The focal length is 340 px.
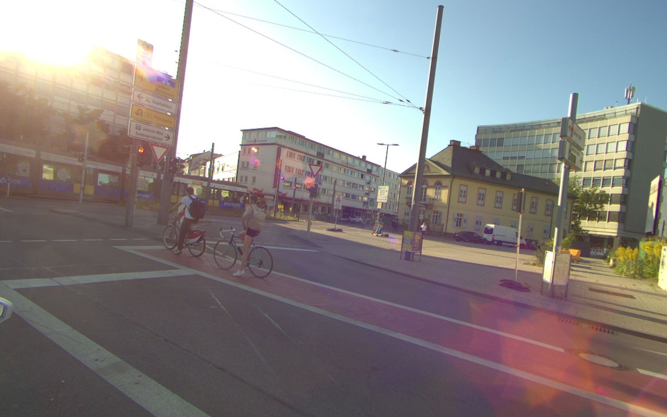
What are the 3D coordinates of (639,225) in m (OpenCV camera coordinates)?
(57.68, 1.38, 64.99)

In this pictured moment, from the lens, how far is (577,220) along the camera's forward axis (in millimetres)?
63249

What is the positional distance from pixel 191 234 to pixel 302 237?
12.8 m

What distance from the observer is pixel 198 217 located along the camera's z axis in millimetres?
8984

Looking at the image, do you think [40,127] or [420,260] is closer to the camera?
[420,260]

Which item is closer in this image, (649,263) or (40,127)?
(649,263)

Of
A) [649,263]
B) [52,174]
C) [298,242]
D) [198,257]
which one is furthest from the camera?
[52,174]

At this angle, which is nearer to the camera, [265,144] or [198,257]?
[198,257]

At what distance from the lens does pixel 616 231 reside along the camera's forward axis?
63.6 meters

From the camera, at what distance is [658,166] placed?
6594 centimetres

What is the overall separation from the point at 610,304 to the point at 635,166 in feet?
239

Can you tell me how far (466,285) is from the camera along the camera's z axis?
10350mm

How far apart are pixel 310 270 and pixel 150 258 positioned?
4015 mm

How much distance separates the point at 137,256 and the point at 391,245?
59.3ft

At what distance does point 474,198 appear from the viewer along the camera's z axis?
171 feet

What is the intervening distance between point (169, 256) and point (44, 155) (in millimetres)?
20957

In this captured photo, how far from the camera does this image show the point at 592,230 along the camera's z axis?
221 ft

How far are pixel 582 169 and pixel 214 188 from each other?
33467 mm

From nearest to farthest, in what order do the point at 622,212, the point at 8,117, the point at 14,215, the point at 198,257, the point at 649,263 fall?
the point at 198,257 → the point at 14,215 → the point at 649,263 → the point at 8,117 → the point at 622,212

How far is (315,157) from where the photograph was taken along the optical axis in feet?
244

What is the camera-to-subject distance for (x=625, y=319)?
8257 millimetres

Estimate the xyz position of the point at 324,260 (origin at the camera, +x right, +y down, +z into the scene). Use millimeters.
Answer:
(-365, 1477, 12402)

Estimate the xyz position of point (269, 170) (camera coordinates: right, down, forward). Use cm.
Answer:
(-1265, -879, 6567)
